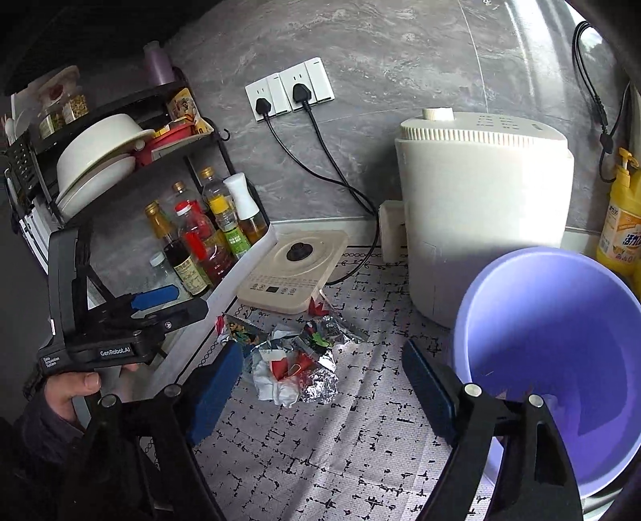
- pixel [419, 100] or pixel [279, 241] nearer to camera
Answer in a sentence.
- Of pixel [419, 100] and pixel [279, 241], the one in front from the camera's view is pixel [419, 100].
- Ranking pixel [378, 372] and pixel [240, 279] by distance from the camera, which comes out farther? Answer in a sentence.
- Of pixel [378, 372] and pixel [240, 279], the more distant from the viewpoint is pixel [240, 279].
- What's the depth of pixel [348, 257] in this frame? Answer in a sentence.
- The camera sees pixel [348, 257] at a depth of 50.0 centimetres.
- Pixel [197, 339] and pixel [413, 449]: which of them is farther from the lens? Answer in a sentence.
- Given pixel [197, 339] and pixel [413, 449], the farther one from the lens is pixel [197, 339].
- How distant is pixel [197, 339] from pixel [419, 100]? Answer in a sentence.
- The real-world distance between pixel [419, 100] and pixel [197, 339] is approximately 58.5 centimetres.
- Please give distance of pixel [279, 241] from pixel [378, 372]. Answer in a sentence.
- The direct distance between pixel [279, 241] and pixel [378, 372] works out to 39.2 centimetres.
